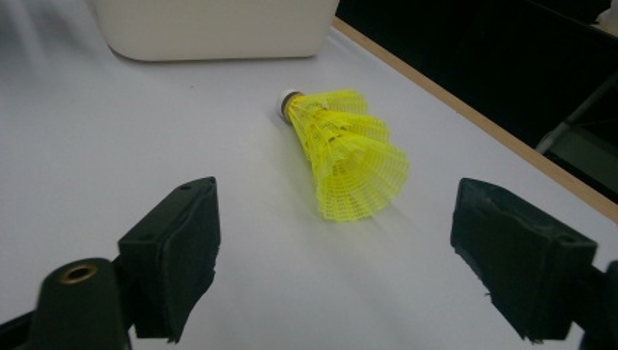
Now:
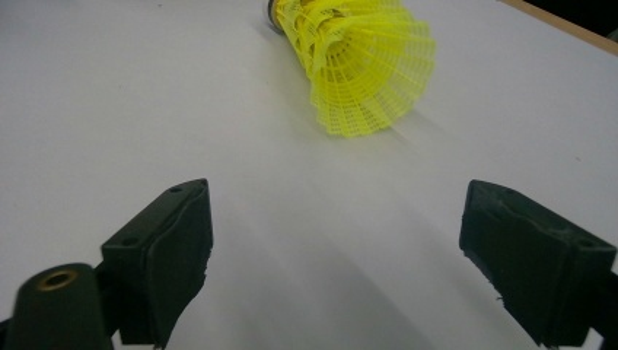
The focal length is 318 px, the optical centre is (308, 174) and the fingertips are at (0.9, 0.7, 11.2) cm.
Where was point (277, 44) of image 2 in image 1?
[285, 133]
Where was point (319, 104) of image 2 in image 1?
[321, 196]
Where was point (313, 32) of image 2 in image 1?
[321, 142]
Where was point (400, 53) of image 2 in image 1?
[383, 162]
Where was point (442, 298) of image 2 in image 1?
out of view
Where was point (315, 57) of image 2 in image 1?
[322, 162]
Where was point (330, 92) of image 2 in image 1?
[327, 184]
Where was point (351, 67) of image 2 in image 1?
[345, 165]
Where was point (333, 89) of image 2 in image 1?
[329, 181]
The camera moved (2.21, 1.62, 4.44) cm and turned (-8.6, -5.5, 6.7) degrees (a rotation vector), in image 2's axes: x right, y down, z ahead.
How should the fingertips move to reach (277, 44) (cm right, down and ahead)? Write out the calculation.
In image 1: (285, 133)
Lens distortion: small
Without the rotation = (285, 133) rotated by (8.6, 5.5, -6.7) degrees = (308, 85)
Parallax in y = 85 - 44 = 41 px
Pixels from centre = 85 - 174 = -89 px
Depth = (focal length · move down - pixels from centre · move ahead) / parallax = (318 · 1.62 - (-89) · 4.44) / 41 = (515.16 - (-395.16)) / 41 = 910.32 / 41 = 22.2 cm
Right of the camera = (x - centre x) · depth / focal length = (277 - 308) · 22.2 / 318 = -2.2 cm
Down from the camera = (y - centre y) · depth / focal length = (44 - 174) · 22.2 / 318 = -9.1 cm
From the fingertips = (right, down, depth) - fingertips = (-2.2, -9.1, 22.2) - (0.9, 0.7, 11.2) = (-3.1, -9.8, 11.0) cm
Would closing now pinch that exact spot? no
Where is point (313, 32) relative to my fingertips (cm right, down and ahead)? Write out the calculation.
In image 1: (321, 142)
Lens distortion: small
Without the rotation = (321, 142) rotated by (8.6, 5.5, -6.7) degrees = (346, 89)
Parallax in y = 89 - 32 = 57 px
Pixels from centre = 89 - 174 = -85 px
Depth = (focal length · move down - pixels from centre · move ahead) / parallax = (318 · 1.62 - (-85) · 4.44) / 57 = (515.16 - (-377.4)) / 57 = 892.56 / 57 = 15.7 cm
Right of the camera = (x - centre x) · depth / focal length = (313 - 308) · 15.7 / 318 = 0.2 cm
Down from the camera = (y - centre y) · depth / focal length = (32 - 174) · 15.7 / 318 = -7.0 cm
From the fingertips = (right, down, depth) - fingertips = (0.2, -7.0, 15.7) - (0.9, 0.7, 11.2) = (-0.7, -7.7, 4.5) cm
Would closing now pinch that exact spot? no
